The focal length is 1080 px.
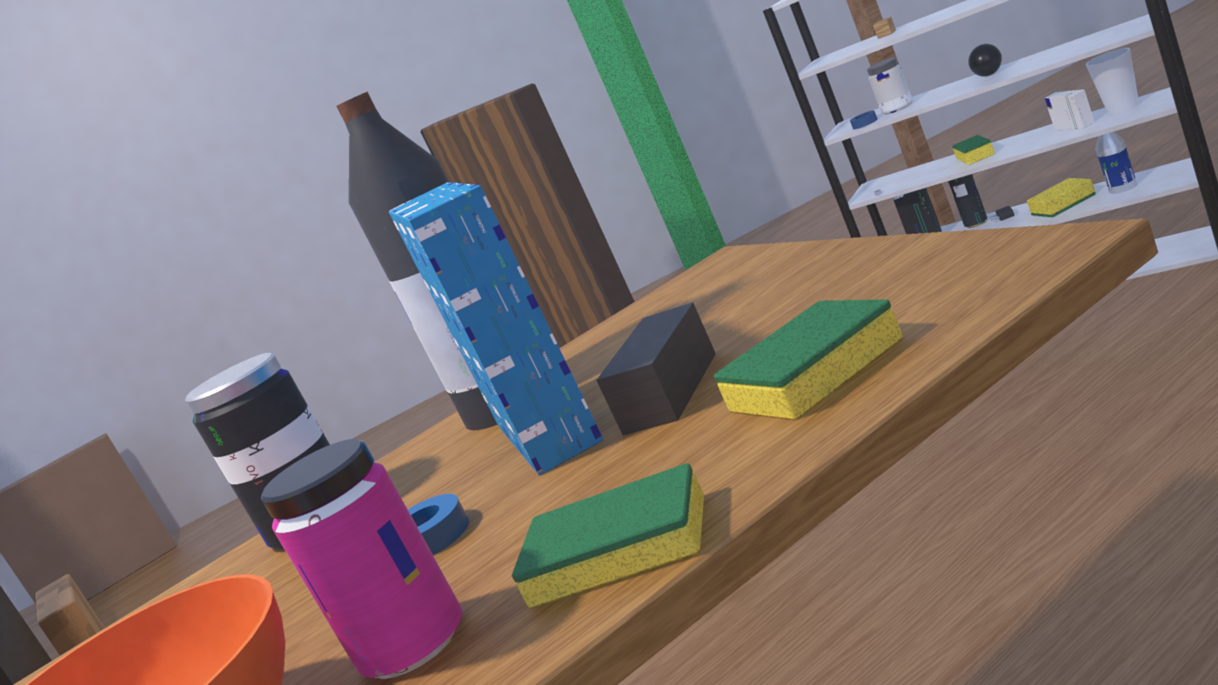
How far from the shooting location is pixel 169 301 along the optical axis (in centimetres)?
349.6

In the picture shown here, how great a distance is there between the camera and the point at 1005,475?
1750mm

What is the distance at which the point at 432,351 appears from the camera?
0.97m

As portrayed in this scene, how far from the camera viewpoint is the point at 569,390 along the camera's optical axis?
815mm

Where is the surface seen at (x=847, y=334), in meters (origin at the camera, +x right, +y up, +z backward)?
(0.161, 0.006, -0.731)

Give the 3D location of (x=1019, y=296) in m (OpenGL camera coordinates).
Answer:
(0.280, 0.031, -0.740)

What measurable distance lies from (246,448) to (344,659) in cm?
26.5

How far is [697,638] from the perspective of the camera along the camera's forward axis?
1.70 metres

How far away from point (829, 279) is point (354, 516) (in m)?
0.51

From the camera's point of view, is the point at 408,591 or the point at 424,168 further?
the point at 424,168

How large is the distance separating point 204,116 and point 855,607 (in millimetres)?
2706

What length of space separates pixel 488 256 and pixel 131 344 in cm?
307.2

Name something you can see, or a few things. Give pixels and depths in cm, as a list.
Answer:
- sponge (611,536): 61.3 cm
- block (657,369): 79.3 cm

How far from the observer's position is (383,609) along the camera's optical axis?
606mm

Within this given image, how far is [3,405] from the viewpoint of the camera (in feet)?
11.21

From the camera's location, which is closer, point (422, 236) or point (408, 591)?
point (408, 591)

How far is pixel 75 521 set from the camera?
3.28 metres

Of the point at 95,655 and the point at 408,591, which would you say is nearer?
the point at 408,591
